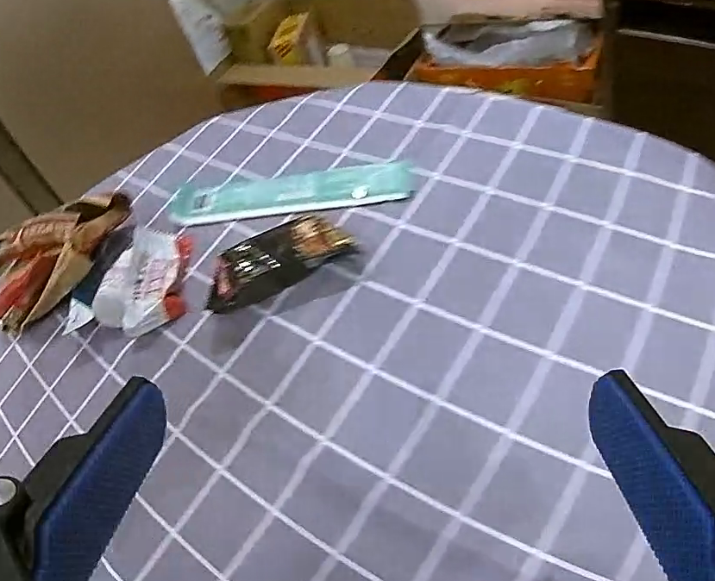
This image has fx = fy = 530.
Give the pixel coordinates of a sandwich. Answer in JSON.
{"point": null}
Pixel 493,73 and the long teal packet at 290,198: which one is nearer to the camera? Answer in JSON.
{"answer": "long teal packet at 290,198"}
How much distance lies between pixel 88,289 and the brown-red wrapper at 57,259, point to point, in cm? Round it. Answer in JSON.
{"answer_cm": 3}
